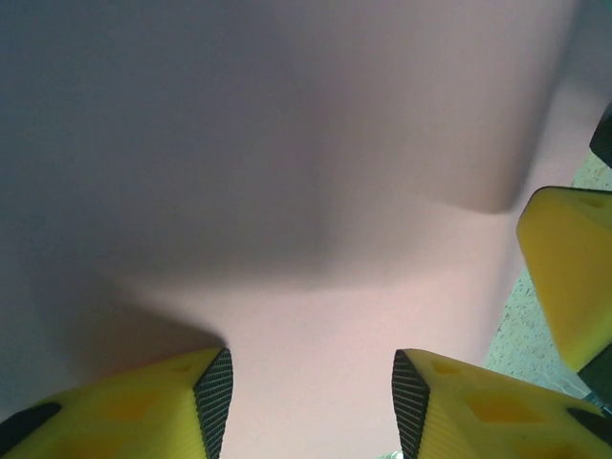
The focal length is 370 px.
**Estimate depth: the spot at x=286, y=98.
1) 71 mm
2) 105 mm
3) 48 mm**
1) 71 mm

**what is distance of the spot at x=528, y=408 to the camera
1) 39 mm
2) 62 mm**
2) 62 mm

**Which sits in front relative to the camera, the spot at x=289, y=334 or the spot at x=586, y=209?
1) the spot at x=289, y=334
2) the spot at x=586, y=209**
2) the spot at x=586, y=209

